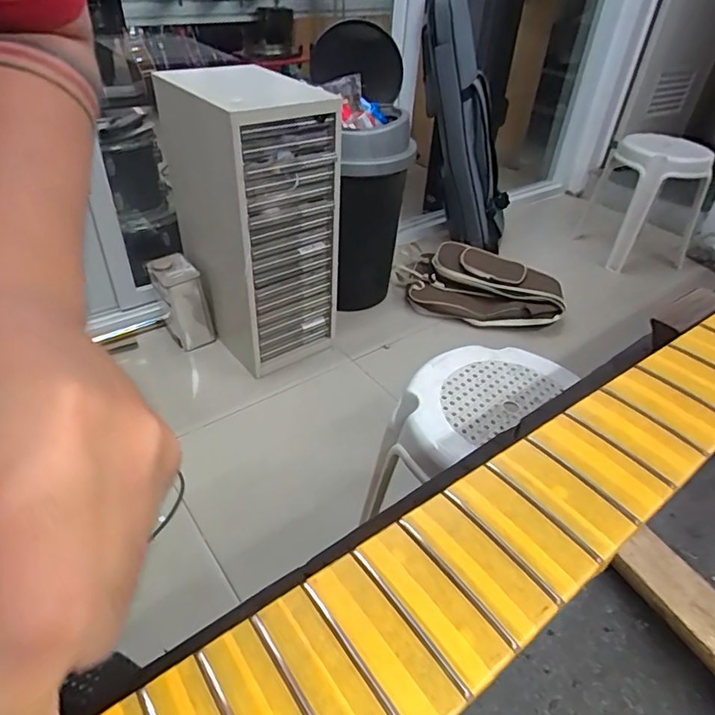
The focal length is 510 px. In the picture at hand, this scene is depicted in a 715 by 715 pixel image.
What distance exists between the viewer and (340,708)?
0.13 meters

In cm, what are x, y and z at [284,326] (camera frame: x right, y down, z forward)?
(-20.5, -8.7, 144.4)

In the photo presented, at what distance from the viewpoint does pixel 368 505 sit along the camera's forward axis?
852 mm

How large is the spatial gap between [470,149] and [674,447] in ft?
5.92

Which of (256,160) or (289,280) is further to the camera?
(289,280)

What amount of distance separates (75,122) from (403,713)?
322mm

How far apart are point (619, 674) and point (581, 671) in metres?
0.01

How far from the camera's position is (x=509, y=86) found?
8.277ft

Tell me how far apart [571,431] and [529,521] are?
0.05 m

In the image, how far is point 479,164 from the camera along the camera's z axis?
184.7 cm

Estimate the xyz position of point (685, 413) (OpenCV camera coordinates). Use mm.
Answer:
(137, 23, 213)

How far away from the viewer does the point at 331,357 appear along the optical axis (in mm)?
1588

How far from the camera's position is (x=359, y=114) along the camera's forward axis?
1.50 metres

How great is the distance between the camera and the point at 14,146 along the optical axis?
9.56 inches

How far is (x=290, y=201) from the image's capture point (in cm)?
126.3

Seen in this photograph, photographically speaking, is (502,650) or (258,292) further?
(258,292)

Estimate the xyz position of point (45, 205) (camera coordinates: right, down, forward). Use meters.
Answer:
(-0.143, -0.070, 0.234)

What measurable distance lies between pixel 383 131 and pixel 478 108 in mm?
518

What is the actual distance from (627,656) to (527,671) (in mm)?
41

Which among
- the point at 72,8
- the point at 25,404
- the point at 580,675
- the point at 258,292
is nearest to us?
the point at 25,404

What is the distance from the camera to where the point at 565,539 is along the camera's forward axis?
16.7 centimetres

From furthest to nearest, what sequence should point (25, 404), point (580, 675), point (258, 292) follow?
point (258, 292) → point (580, 675) → point (25, 404)
